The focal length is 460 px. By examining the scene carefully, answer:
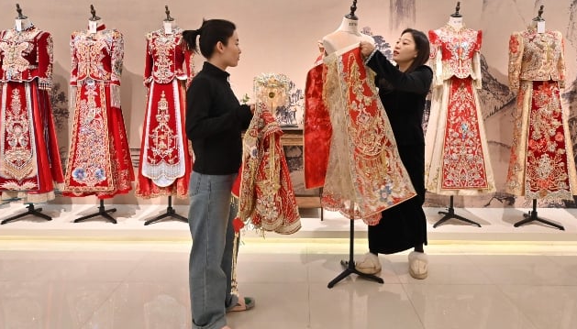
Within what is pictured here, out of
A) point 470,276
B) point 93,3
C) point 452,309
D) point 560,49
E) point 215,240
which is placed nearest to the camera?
point 215,240

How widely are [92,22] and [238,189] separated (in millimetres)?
2765

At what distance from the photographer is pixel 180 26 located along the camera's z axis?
4.54 metres

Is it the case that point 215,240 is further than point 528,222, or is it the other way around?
point 528,222

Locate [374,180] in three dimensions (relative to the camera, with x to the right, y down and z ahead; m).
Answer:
(0.51, 0.09, 2.67)

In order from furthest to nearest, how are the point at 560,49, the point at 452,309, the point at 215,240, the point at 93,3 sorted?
the point at 93,3, the point at 560,49, the point at 452,309, the point at 215,240

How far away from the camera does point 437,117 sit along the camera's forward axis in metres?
4.01

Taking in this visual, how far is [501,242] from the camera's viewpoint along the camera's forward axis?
3.75m

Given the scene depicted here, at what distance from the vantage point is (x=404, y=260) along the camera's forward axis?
339 cm

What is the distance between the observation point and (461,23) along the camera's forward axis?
4.00 meters

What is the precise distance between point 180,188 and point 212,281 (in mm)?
2103

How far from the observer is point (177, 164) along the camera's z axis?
4.09m

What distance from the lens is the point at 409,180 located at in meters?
2.71

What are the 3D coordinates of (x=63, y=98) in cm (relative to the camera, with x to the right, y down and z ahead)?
(-229, -67, 469)

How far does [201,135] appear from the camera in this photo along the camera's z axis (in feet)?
6.48

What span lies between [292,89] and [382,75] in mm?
2130

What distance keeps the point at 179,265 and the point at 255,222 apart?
1.25m

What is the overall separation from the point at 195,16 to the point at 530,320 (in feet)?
12.6

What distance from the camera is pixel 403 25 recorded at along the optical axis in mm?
4509

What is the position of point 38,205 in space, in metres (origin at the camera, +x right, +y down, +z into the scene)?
(-2.51, 0.42, 4.63)

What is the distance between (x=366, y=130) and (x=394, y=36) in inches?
87.8

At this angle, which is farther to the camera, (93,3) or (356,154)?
(93,3)

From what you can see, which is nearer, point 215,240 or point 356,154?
point 215,240
